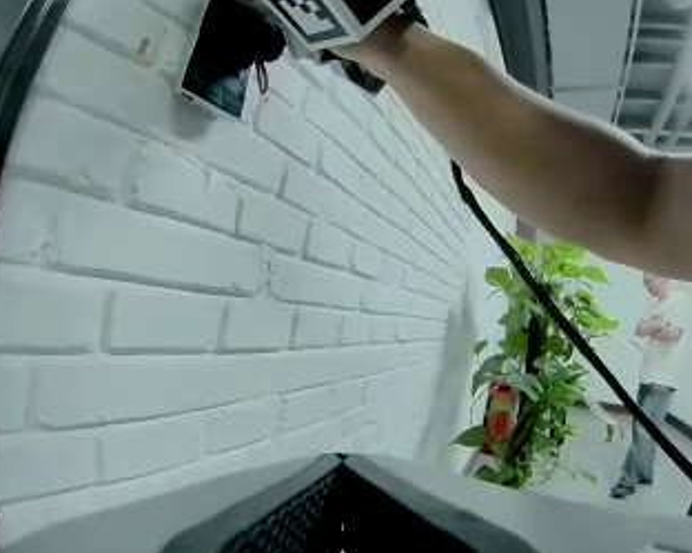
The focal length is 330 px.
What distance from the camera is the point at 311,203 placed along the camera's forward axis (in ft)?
1.570

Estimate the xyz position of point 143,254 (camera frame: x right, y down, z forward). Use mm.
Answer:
(-183, -22, 276)

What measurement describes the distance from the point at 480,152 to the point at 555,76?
2987 mm

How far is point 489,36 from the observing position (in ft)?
5.268

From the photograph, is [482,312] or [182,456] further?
[482,312]

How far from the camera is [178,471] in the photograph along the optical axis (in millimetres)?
310

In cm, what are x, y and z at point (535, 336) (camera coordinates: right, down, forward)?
(81.2, 25.0, 130.9)

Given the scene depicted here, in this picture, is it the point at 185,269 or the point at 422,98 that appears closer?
the point at 422,98

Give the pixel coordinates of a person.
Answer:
[653,376]

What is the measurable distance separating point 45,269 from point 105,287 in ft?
0.171

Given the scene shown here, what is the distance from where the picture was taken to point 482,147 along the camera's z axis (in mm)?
240

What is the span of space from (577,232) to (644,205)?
55 mm

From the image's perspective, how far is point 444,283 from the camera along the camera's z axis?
112.2 centimetres

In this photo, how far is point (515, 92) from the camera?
221 millimetres

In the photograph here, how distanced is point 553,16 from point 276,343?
2632 mm

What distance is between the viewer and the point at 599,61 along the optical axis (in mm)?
1907

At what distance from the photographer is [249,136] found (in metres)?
0.371
